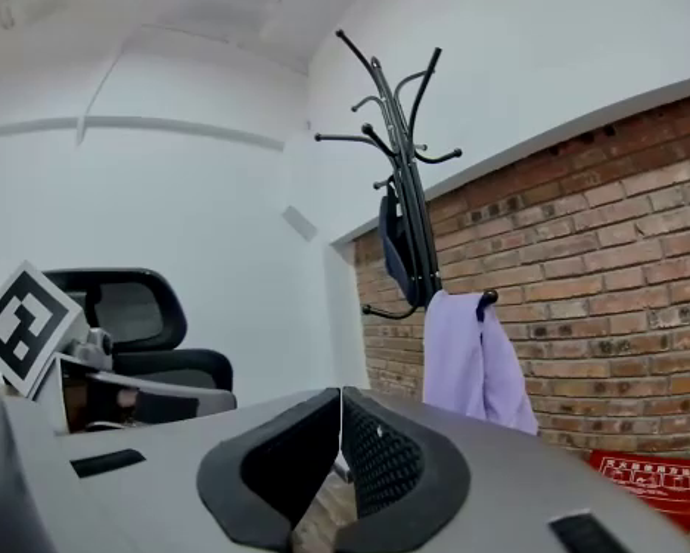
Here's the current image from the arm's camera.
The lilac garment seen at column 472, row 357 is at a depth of 0.284 m.
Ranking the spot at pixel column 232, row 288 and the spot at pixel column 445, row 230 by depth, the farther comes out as the spot at pixel column 232, row 288.
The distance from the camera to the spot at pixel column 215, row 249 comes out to 1.014 m.
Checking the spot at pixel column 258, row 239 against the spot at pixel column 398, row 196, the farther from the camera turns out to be the spot at pixel column 258, row 239.
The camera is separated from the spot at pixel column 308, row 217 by 1.189 m.
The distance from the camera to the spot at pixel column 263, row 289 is 1.114 m.
